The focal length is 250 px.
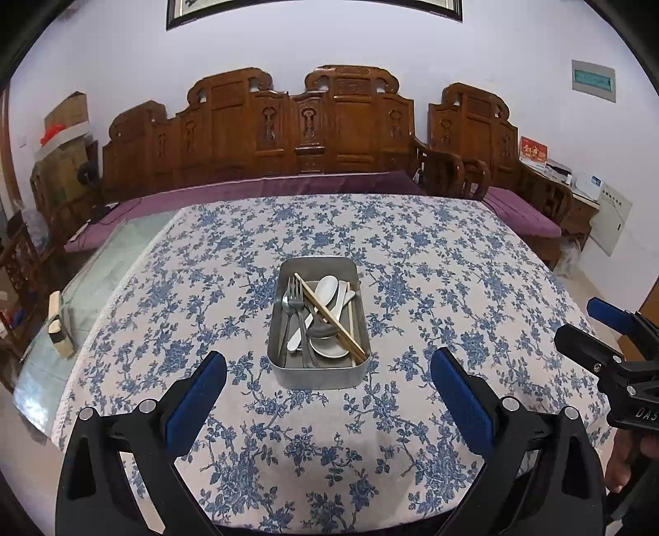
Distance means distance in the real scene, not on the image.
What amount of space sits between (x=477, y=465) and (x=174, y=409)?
32.1cm

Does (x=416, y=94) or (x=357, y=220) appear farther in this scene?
(x=416, y=94)

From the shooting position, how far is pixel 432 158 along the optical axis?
1008 mm

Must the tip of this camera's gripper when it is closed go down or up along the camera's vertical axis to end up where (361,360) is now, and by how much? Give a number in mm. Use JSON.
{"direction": "down", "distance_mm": 65}

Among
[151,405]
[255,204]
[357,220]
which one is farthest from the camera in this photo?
[255,204]

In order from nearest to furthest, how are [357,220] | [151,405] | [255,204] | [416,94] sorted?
1. [151,405]
2. [357,220]
3. [255,204]
4. [416,94]

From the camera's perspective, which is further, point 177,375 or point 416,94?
point 416,94

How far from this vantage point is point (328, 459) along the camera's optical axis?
0.231 metres

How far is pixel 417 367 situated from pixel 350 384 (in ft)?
0.328

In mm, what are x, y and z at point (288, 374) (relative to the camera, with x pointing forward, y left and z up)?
(273, 46, -107)

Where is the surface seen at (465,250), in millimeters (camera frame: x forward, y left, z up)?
(543, -327, 72)

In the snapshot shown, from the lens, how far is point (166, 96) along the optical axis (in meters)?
1.014

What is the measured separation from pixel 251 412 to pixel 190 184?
1.463 metres

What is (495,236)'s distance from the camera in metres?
0.602

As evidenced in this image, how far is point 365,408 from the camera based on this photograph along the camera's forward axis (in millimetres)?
279

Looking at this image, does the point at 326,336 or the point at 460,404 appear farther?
the point at 326,336

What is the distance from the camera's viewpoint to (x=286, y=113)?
1.157m

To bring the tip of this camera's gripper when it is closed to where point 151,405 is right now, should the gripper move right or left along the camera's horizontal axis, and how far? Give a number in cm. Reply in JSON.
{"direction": "left", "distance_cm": 6.2}

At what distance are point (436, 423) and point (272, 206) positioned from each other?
0.675 metres

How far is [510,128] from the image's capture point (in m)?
1.141

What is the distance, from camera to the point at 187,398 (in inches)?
2.97

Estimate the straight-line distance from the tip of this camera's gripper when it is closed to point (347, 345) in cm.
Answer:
20.4

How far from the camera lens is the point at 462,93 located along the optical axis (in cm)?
106.4

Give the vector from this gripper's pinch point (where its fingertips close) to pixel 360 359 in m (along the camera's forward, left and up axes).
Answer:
(0.175, -0.039, -0.064)

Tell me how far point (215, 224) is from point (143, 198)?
3.644ft

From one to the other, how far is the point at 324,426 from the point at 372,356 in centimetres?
12.0

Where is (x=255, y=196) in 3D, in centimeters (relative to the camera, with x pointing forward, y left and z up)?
(106.7, 33.1, 38.2)
